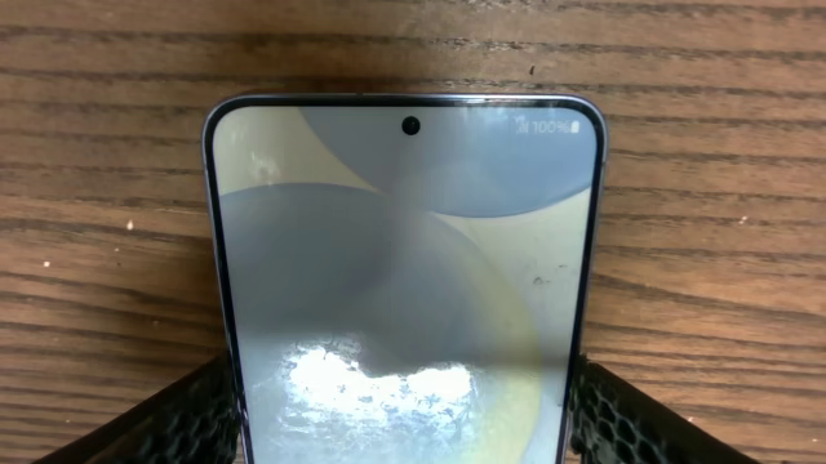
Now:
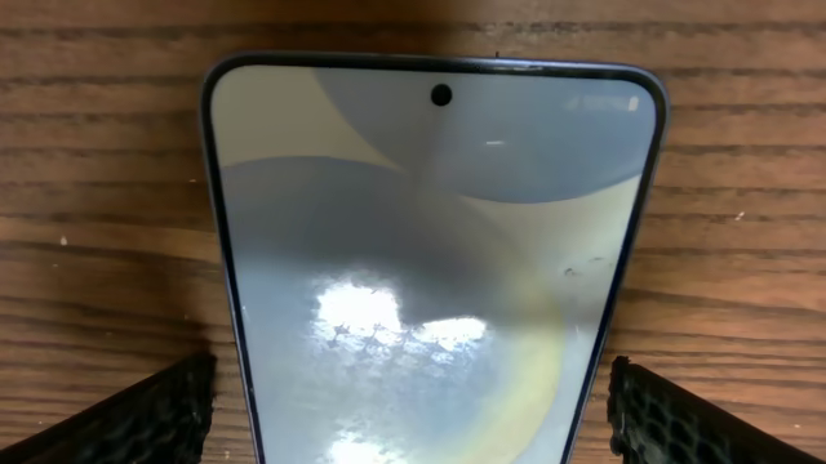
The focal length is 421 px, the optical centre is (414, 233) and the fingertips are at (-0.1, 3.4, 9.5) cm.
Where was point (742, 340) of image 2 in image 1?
[755, 345]
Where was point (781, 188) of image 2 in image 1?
[777, 195]
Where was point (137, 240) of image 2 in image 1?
[195, 226]
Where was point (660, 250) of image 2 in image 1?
[675, 251]
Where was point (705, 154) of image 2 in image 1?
[709, 161]
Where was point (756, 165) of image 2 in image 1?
[754, 173]
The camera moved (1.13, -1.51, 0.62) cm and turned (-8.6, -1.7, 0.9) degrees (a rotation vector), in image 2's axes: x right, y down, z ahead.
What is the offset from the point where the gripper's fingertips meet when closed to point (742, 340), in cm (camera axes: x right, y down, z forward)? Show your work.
Match in image 1: (755, 345)
Lens distortion: small
Corrected for the turn = (755, 345) rotated by (8.6, 1.7, -0.9) degrees = (768, 276)
Disparity in y = 276 - 340 = -64 px
Pixels from centre = 276 - 233 = 43 px
Depth = (focal length × move down - pixels from centre × move ahead) / disparity = (421 × (-1.51) - 43 × 0.62) / (-64) = (-635.71 - 26.66) / (-64) = -662.37 / (-64) = 10.3 cm
Right of the camera = (x - centre x) × depth / focal length = (742 - 414) × 10.3 / 421 = 8.0 cm
Down from the camera = (y - centre y) × depth / focal length = (340 - 233) × 10.3 / 421 = 2.6 cm
Offset = (right, down, depth) - fingertips = (8.0, 2.6, 10.3) - (-0.1, 3.4, 9.5) = (8.1, -0.8, 0.8) cm
Between the fingers? no
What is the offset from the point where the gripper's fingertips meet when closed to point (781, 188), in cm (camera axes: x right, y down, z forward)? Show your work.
Match in image 1: (777, 195)
Lens distortion: small
Corrected for the turn = (777, 195) rotated by (8.6, 1.7, -0.9) degrees = (808, 122)
Disparity in y = 122 - 188 = -66 px
Pixels from centre = 122 - 233 = -111 px
Depth = (focal length × move down - pixels from centre × move ahead) / disparity = (421 × (-1.51) - (-111) × 0.62) / (-66) = (-635.71 - (-68.82)) / (-66) = -566.89 / (-66) = 8.6 cm
Right of the camera = (x - centre x) × depth / focal length = (781 - 414) × 8.6 / 421 = 7.5 cm
Down from the camera = (y - centre y) × depth / focal length = (188 - 233) × 8.6 / 421 = -0.9 cm
Offset = (right, down, depth) - fingertips = (7.5, -0.9, 8.6) - (-0.1, 3.4, 9.5) = (7.6, -4.3, -0.9) cm
Between the fingers? no
